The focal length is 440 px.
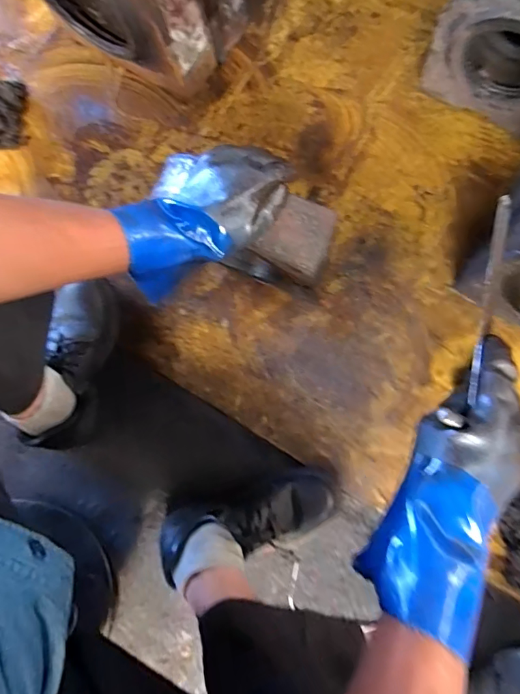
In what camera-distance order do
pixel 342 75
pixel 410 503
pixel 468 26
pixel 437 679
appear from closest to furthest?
1. pixel 437 679
2. pixel 410 503
3. pixel 468 26
4. pixel 342 75

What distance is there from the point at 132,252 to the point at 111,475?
0.463 meters

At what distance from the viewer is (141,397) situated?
783 mm

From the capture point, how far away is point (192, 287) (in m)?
0.767

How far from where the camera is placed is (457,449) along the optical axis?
331mm

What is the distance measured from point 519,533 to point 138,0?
3.131 feet

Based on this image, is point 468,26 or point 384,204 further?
point 384,204

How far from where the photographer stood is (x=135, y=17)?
60.3cm

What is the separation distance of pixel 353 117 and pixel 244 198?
45.1 centimetres

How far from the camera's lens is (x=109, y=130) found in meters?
0.806

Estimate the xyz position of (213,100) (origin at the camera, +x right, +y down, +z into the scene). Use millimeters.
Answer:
(-85, -468, 787)

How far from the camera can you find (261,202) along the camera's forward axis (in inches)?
18.85

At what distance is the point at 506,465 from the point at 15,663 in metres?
0.395

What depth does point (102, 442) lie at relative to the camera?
0.787 metres

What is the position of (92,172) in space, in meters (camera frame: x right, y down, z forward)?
(-0.297, -0.321, 0.798)

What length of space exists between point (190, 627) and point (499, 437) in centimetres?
62.5

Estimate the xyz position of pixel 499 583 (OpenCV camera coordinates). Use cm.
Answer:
(37.8, 36.3, 68.8)

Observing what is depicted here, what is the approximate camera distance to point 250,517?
2.142 feet

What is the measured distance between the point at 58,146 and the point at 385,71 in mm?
629

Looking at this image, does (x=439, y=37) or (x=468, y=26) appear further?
(x=439, y=37)

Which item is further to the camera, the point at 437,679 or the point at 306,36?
the point at 306,36

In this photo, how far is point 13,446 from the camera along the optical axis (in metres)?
0.805

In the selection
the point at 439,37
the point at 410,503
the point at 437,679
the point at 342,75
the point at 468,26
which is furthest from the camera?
the point at 342,75
